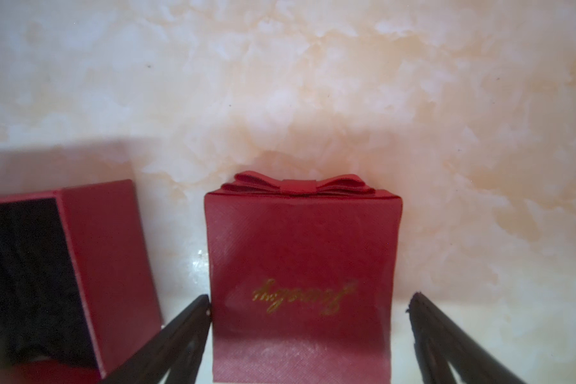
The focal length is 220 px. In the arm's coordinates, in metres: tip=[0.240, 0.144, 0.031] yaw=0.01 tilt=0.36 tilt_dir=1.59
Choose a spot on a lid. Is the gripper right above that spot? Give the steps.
Lid: pixel (300, 252)
Going straight down, the gripper lands at: (309, 308)
Gap right in the image ~ -0.004 m
Gap up in the image ~ 0.025 m
Image right, in the arm's axes = (cos(yaw), sin(yaw)) = (cos(0.01), sin(0.01)) = (1.000, 0.010)
Image up, in the arm's axes = (-sin(yaw), cos(yaw)) = (-0.010, 1.000)
Move = gap right * image right + gap up * image up = -0.004 * (1.000, 0.010) + 0.025 * (-0.010, 1.000) = (-0.004, 0.025) m
Goal = tip + move = (0.240, 0.144) + (-0.004, 0.025) = (0.236, 0.169) m
Distance to move = sqrt((-0.004)**2 + 0.025**2) = 0.025 m
Lined up (within 0.02 m)? 0.025 >= 0.02, so no
